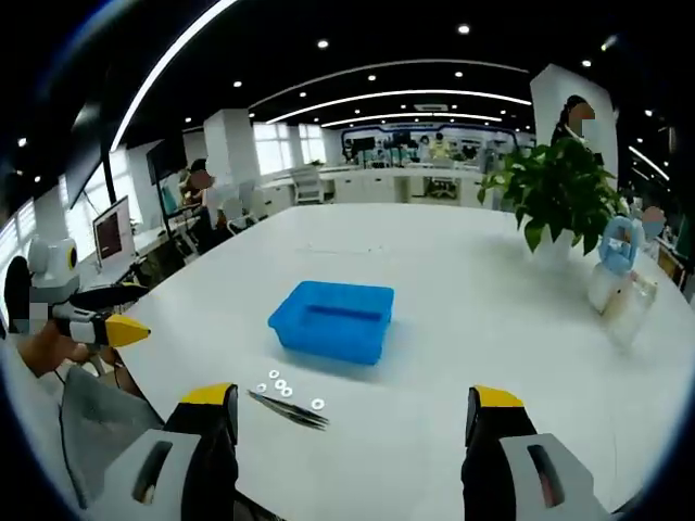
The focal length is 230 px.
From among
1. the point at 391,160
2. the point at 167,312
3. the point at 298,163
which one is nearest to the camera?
the point at 167,312

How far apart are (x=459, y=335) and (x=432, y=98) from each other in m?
5.621

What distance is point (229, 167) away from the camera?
3254 mm

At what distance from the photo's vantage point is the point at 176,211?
1.401 meters

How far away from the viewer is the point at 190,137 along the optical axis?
10.286 ft

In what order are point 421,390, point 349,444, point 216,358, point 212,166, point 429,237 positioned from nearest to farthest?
1. point 349,444
2. point 421,390
3. point 216,358
4. point 429,237
5. point 212,166

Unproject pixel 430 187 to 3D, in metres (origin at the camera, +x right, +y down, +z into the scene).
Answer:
(1.727, -1.932, 4.493)

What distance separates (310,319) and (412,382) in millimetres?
205

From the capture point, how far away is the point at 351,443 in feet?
0.663

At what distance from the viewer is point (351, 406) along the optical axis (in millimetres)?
245

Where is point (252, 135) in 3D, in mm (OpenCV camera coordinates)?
(-1889, -2717, 3501)

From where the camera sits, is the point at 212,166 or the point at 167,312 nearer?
the point at 167,312

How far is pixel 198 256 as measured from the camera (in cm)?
203.5

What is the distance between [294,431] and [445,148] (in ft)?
18.460

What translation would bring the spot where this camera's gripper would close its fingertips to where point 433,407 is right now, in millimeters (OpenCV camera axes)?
(94, 93, 101)

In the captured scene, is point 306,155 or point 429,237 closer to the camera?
point 429,237

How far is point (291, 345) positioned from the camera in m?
0.335

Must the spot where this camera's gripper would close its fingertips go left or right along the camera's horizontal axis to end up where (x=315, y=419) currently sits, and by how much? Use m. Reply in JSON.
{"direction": "left", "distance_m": 0.046}

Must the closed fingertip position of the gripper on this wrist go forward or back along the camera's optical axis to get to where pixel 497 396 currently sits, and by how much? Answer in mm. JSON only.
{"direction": "back", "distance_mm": 18}

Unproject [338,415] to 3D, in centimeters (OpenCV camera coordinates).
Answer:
(-1.5, 16.4, 23.6)

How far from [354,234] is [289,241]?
0.224 metres

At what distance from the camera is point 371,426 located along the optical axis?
219 mm

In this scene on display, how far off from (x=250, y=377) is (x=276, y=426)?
0.312 ft

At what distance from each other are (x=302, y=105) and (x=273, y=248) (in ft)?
16.489

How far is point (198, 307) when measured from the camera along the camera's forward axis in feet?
1.520

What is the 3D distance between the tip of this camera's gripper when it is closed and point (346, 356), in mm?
184

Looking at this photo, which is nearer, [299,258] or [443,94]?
[299,258]
